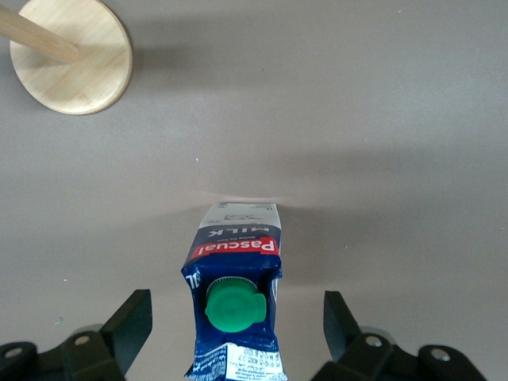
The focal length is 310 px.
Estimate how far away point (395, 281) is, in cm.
39.1
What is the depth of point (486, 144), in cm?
36.1
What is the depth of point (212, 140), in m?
0.35
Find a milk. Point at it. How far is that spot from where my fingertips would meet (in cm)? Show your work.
Where the fingertips would meet: at (237, 310), depth ≈ 16.4 cm
Milk: at (234, 310), depth ≈ 18.0 cm
Forward = object depth - fingertip depth = 18.0 - 16.4 = 1.6 cm
Right of the fingertips ≈ -0.3 cm
Down from the fingertips ≈ 0.6 cm
Total distance = √(forward² + right² + down²) = √(1.6² + (-0.3)² + 0.6²) = 1.7 cm
